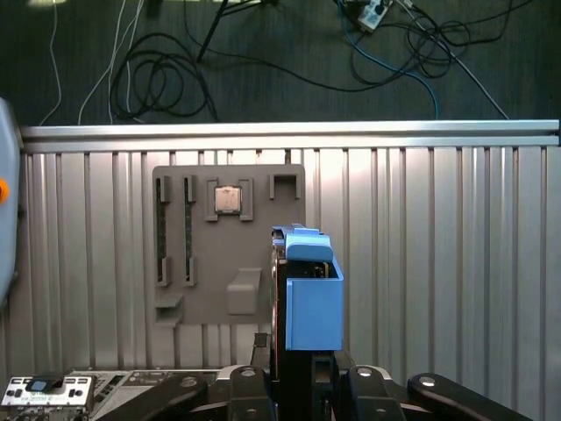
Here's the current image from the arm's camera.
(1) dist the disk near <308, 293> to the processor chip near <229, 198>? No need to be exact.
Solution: About 0.36 meters apart.
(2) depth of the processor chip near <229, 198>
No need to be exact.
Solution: The camera is 0.46 meters from the processor chip near <229, 198>.
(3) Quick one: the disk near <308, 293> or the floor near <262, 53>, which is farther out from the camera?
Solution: The floor is further.
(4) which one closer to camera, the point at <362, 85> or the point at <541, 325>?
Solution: The point at <541, 325> is nearer.
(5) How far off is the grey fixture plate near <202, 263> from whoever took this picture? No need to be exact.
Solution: Maybe 0.47 meters.
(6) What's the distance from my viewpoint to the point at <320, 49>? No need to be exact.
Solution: Estimated at 1.32 meters.
